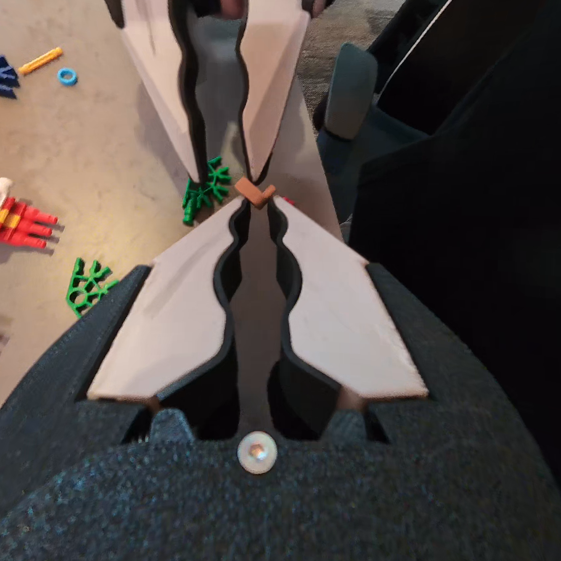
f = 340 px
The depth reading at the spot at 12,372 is 15 centimetres.
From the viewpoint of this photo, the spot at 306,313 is 8 centimetres away.
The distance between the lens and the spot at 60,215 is 16 centimetres.
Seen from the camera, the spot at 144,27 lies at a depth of 11 centimetres.
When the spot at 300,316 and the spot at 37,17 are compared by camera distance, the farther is the spot at 37,17.
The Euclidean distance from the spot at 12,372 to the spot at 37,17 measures 20 centimetres.
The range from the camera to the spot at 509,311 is 18 centimetres.
